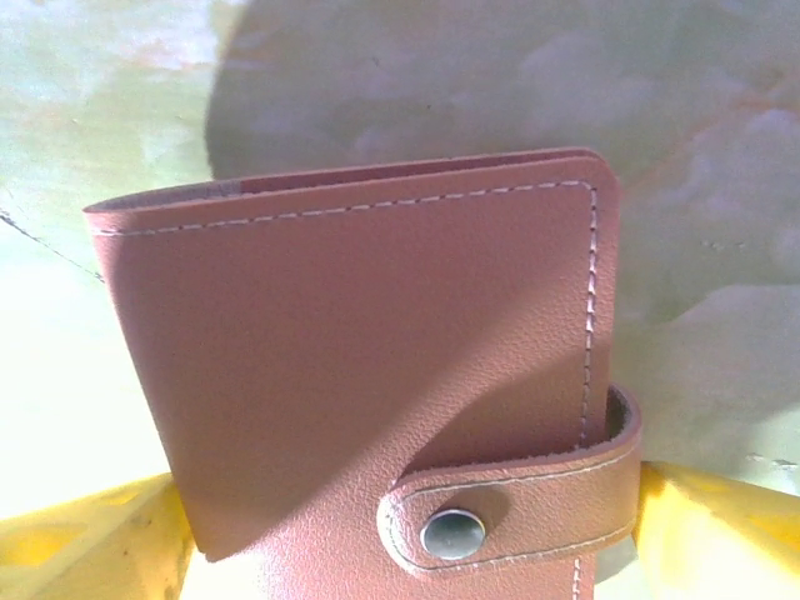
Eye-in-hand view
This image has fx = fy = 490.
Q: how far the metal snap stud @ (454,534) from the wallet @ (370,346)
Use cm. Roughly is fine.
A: 3 centimetres
